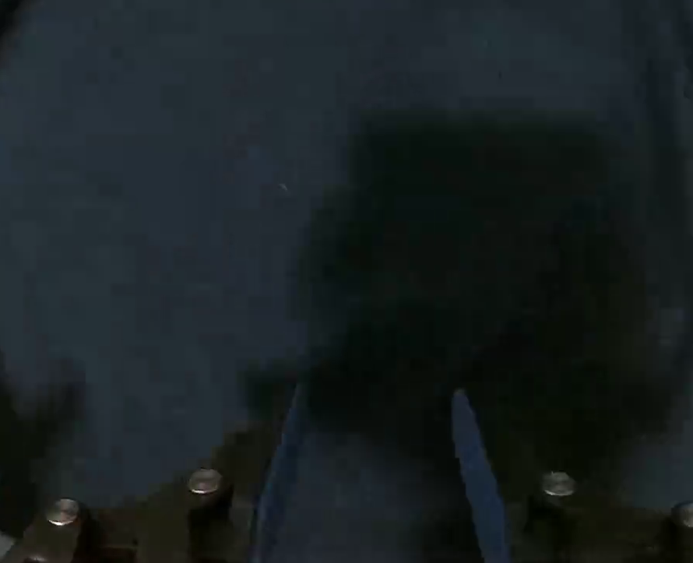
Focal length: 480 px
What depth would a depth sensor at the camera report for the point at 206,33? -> Around 0.176 meters.
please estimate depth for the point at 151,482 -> Around 0.168 meters.
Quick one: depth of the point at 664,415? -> Around 0.127 meters.
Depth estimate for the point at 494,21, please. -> Around 0.150 meters.
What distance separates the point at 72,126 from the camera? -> Around 0.187 meters.
